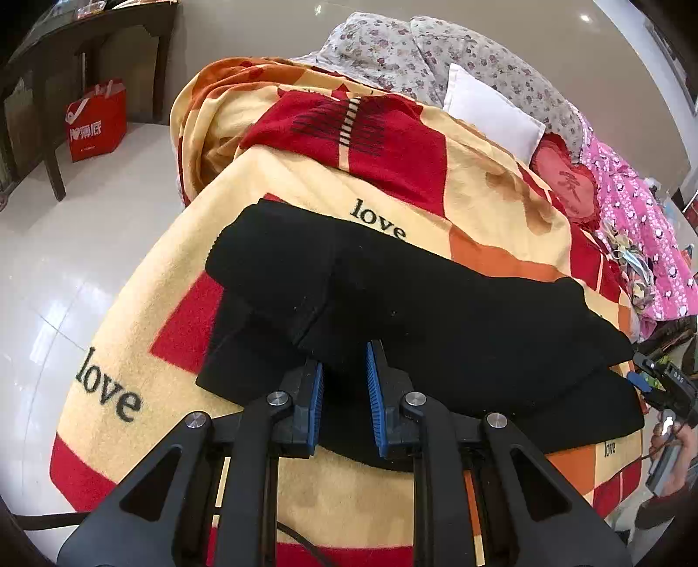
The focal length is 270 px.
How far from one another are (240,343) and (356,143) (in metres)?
0.249

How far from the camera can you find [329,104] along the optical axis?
24.9 centimetres

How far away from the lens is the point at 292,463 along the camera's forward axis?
11.3cm

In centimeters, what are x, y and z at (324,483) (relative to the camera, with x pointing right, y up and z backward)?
(-1.1, -10.2, -11.1)

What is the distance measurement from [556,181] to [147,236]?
4.731 ft

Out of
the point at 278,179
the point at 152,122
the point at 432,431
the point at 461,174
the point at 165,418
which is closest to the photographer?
the point at 432,431

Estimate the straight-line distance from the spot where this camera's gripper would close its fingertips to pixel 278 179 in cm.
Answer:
17.4

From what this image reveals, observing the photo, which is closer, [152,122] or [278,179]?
[278,179]

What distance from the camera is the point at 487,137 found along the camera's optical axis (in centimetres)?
63.2

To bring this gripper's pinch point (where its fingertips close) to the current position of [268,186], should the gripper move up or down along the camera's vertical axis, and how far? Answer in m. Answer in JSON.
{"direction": "up", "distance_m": 0.121}

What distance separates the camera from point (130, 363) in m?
0.106

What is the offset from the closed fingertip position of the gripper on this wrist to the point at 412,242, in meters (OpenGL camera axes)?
(0.062, 0.074, -0.108)

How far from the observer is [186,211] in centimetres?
17.9

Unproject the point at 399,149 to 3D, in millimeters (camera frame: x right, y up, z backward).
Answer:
(62, 159, -281)

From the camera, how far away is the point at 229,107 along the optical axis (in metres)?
0.309

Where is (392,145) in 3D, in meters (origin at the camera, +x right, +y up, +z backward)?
(0.054, 0.163, -0.280)

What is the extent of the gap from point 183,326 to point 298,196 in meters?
0.144

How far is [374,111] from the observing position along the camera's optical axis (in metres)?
0.274

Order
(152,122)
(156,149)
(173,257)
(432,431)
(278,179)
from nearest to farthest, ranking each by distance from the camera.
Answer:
1. (432,431)
2. (173,257)
3. (278,179)
4. (156,149)
5. (152,122)

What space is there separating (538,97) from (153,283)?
120.4 cm

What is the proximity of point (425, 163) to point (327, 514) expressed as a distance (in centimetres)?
33.6

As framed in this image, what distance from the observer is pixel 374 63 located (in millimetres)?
651

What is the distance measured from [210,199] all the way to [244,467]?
197 mm

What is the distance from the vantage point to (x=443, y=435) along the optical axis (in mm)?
61

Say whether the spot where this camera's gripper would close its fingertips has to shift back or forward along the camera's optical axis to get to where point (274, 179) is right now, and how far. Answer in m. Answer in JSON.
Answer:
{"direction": "forward", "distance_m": 0.095}

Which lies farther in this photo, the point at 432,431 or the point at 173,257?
the point at 173,257
